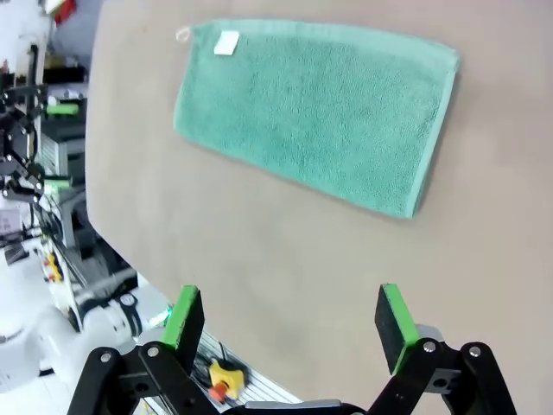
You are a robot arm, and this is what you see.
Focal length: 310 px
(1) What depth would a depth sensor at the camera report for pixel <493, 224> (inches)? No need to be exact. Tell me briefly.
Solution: I'd say 9 inches.
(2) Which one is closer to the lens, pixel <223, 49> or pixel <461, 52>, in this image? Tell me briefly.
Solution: Pixel <461, 52> sits closer.
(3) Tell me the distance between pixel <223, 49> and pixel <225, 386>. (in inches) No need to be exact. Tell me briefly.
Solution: roughly 28 inches
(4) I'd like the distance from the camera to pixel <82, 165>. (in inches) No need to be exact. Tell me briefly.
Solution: Its depth is about 56 inches.
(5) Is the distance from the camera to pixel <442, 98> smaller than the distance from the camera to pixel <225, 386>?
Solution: Yes
